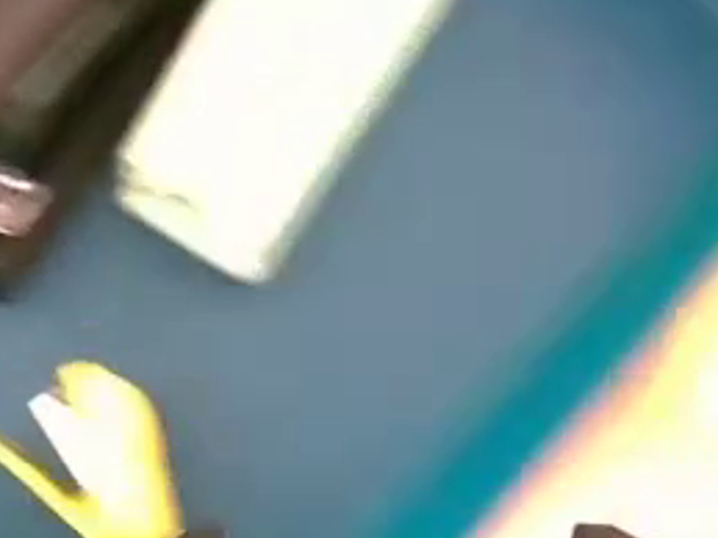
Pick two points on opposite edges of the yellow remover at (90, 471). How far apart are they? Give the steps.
Actual span: about 3.0 cm
Edges: (55, 511), (151, 404)
Apparent span = sqrt((151 - 55)^2 + (511 - 404)^2) = 144 px
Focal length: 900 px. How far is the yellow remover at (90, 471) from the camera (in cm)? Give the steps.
Depth = focal length * actual span / apparent span = 900 * 3.0 / 144 = 18.8 cm
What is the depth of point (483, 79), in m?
0.216
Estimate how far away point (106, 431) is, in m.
0.184
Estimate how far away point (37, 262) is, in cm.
19.6
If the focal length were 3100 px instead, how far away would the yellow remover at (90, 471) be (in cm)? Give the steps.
Depth = focal length * actual span / apparent span = 3100 * 3.0 / 144 = 64.6 cm
